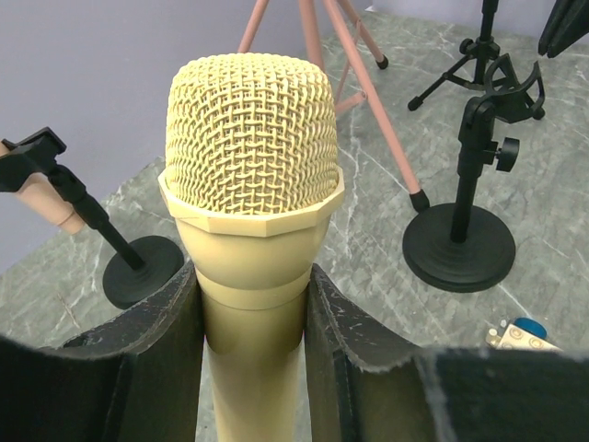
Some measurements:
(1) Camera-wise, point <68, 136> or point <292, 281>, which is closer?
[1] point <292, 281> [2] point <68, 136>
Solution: [1]
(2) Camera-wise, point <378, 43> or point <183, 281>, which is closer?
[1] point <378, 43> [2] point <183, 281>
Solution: [2]
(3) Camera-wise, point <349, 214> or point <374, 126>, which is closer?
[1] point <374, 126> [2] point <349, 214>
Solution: [2]
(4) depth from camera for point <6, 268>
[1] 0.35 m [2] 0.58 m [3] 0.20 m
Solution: [2]
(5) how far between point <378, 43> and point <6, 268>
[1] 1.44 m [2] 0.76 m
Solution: [2]
